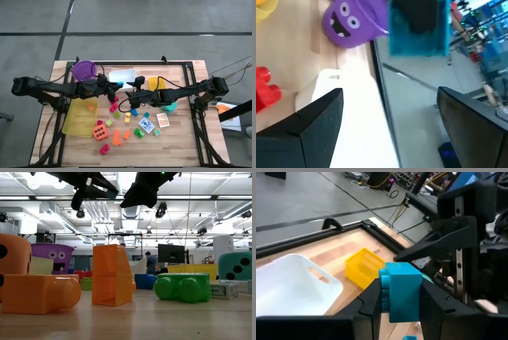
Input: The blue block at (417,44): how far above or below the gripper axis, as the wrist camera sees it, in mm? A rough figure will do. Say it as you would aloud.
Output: thirty-one millimetres up
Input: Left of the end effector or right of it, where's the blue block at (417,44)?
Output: right
